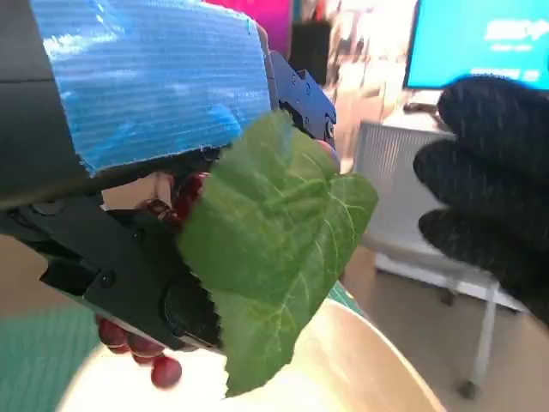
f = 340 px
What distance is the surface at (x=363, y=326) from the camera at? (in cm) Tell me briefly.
Depth: 28.9 centimeters.
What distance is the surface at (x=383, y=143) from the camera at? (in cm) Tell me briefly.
Depth: 92.8 centimeters.
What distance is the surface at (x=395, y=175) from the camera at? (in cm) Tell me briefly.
Depth: 96.3 centimeters.
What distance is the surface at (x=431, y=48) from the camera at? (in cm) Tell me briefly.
Depth: 105.8 centimeters.
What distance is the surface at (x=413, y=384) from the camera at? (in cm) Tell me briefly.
Depth: 24.6 centimeters.
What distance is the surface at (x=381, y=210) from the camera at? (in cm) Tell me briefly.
Depth: 104.5 centimeters.
